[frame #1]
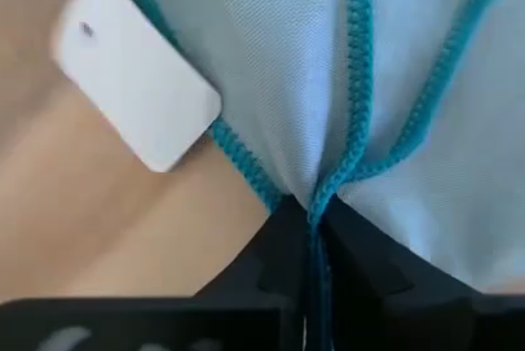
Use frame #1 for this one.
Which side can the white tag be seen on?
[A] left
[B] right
[A]
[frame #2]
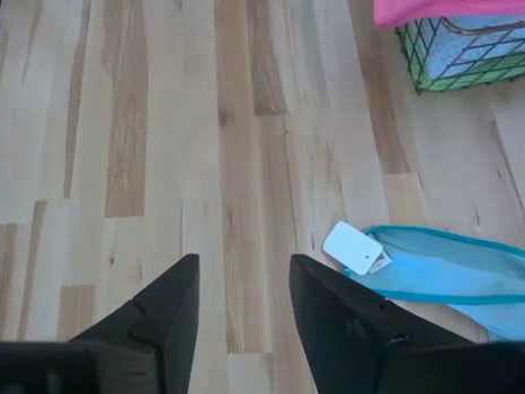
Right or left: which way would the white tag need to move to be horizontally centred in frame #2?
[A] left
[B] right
[A]
